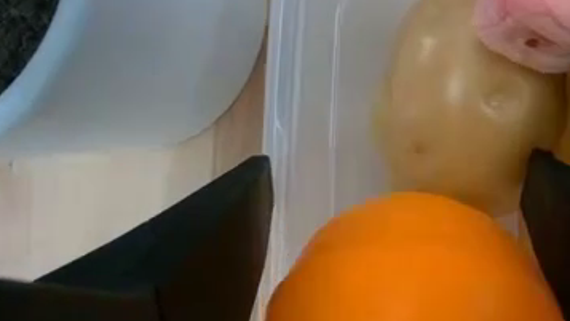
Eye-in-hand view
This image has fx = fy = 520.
Question: What is the distance between the camera and the orange located at [412, 281] (cm)?
Answer: 8 cm.

Question: Left or right of the claw is the white plant pot located at [71, 5]?
Answer: Left.

Question: Would you say the end effector should go up or down, in its camera view, to point directly at the white plant pot located at [71, 5]?
Answer: Up.

